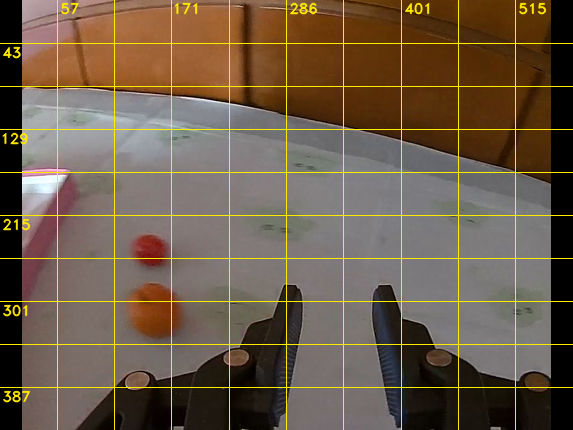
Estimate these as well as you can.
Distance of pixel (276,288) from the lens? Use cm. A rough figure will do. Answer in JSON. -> {"estimate_cm": 26}
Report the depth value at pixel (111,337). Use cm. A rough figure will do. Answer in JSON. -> {"estimate_cm": 22}
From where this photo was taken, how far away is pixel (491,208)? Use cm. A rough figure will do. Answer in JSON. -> {"estimate_cm": 33}
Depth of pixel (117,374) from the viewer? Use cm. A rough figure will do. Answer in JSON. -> {"estimate_cm": 20}
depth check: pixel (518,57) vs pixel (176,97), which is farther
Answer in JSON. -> {"estimate": "pixel (176,97)"}
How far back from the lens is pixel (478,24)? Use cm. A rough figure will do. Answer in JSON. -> {"estimate_cm": 29}
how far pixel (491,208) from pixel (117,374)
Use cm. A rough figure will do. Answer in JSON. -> {"estimate_cm": 41}
